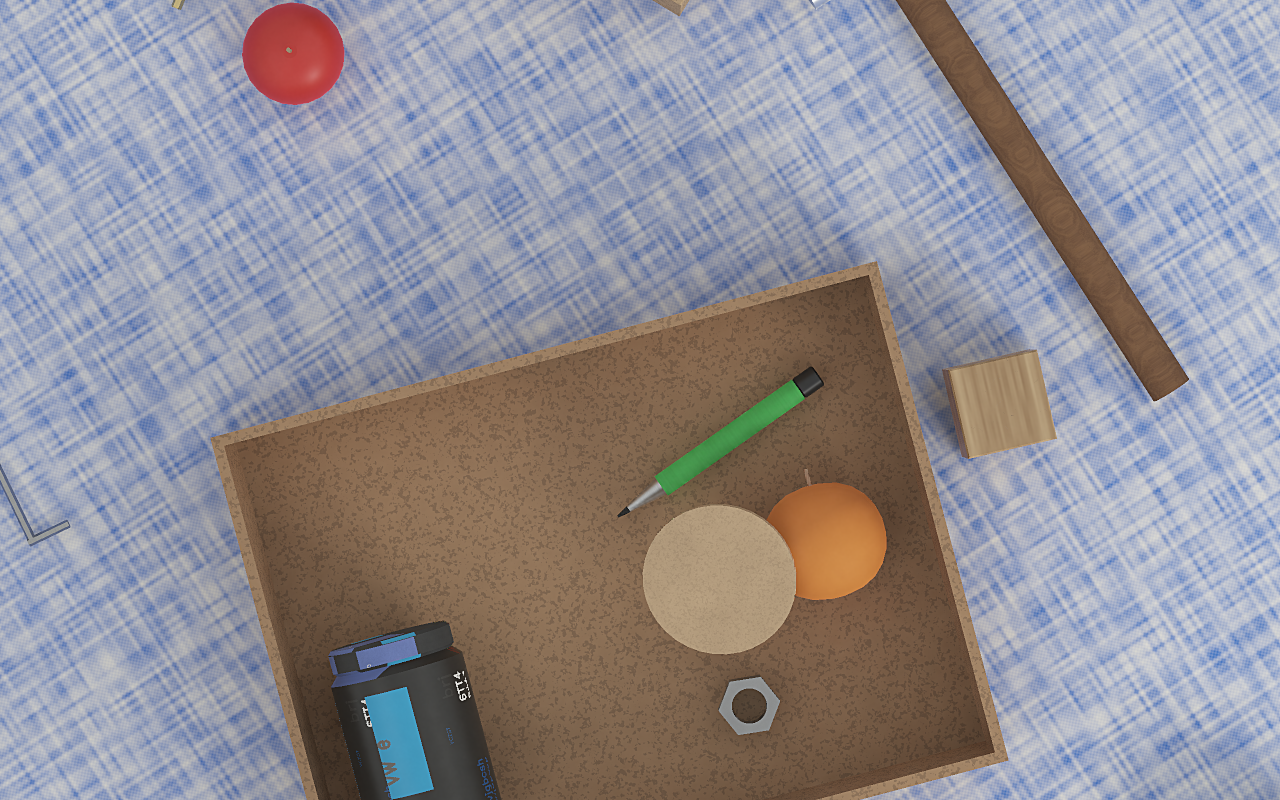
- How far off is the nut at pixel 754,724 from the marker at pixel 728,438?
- 0.6 feet
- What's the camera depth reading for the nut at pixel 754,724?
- 8.6 feet
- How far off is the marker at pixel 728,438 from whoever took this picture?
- 8.6 feet
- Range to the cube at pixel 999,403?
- 8.4 feet
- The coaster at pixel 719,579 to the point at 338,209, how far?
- 1.1 feet
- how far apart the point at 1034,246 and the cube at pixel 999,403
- 0.4 feet
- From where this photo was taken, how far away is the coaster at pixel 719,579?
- 8.4 feet
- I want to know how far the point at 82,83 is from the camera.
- 8.6 feet
